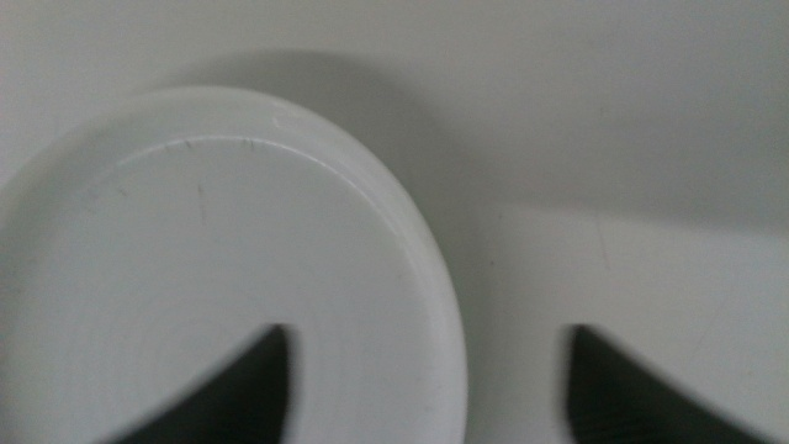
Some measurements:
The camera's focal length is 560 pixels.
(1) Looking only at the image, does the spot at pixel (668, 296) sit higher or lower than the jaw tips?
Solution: Higher.
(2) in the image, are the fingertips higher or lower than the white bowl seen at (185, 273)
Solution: Lower.
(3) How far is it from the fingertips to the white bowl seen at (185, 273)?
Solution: 0.112 m.
